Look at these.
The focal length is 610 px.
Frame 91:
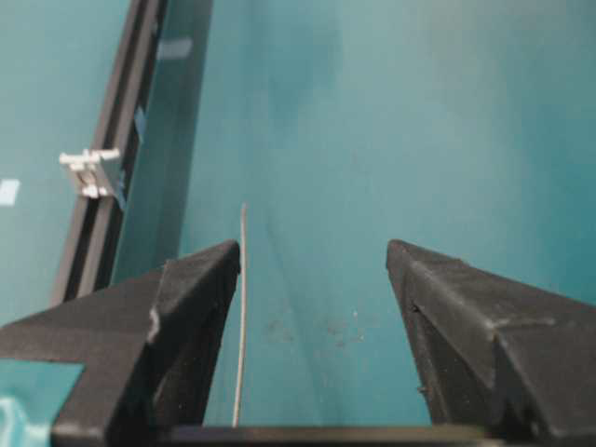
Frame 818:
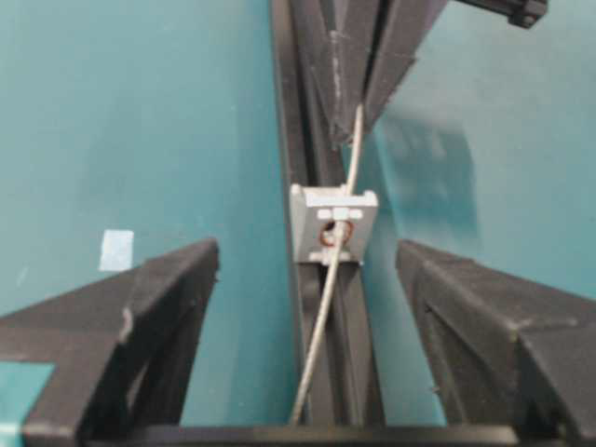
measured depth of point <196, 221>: 24.0 cm
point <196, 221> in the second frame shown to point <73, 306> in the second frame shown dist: 14.9 cm
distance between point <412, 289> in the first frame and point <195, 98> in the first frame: 32.3 cm
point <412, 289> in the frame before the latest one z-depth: 12.6 cm
